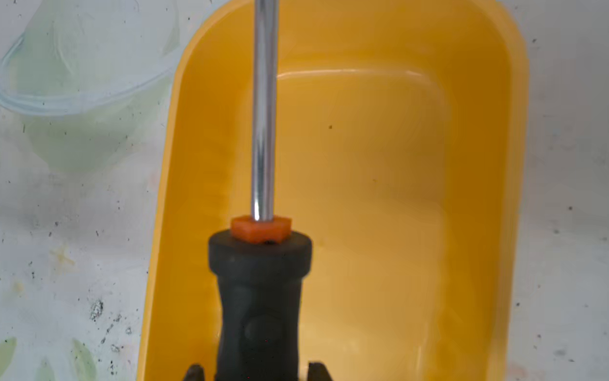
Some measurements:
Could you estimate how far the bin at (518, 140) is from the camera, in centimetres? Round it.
It's about 14 centimetres away.

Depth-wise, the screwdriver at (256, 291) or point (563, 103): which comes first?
The screwdriver at (256, 291) is closest.

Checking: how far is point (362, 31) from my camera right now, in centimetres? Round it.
Roughly 18 centimetres from the viewpoint.

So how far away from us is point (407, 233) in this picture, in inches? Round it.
8 inches from the camera.

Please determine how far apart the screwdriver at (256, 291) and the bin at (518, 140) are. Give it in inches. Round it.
Looks like 5 inches.

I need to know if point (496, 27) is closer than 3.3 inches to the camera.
Nope

